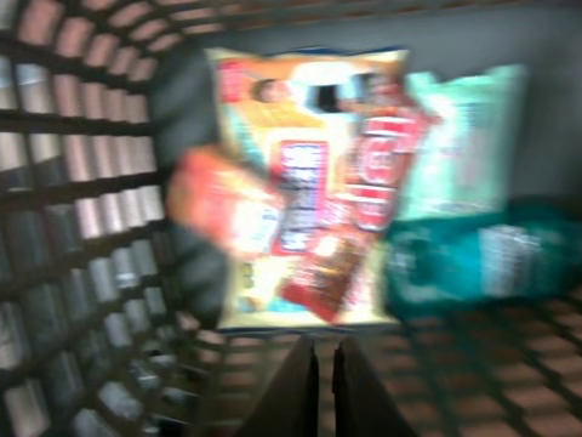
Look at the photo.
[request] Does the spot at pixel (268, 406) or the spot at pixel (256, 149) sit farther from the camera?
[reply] the spot at pixel (256, 149)
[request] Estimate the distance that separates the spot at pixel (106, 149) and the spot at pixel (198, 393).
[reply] roughly 16 centimeters
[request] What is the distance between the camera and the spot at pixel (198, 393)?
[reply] roughly 26 centimeters
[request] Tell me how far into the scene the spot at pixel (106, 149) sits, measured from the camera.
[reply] roughly 24 centimeters
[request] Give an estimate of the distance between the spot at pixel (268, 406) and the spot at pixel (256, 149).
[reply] roughly 23 centimeters
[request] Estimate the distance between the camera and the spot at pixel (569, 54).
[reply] roughly 28 centimeters
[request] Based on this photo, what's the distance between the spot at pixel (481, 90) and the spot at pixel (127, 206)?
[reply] roughly 26 centimeters
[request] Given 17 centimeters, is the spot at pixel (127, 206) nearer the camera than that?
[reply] nope
